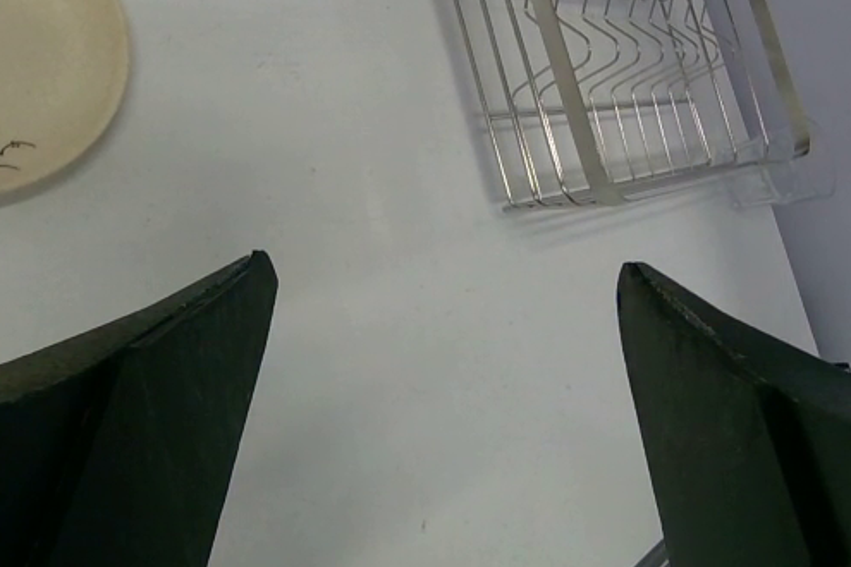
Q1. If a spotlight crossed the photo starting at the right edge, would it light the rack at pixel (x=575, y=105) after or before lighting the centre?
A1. before

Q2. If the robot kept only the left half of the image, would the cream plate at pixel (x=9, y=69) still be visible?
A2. yes

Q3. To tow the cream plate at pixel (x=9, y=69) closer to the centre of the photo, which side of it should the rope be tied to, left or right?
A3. right

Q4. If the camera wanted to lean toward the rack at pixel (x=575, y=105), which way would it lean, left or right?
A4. right

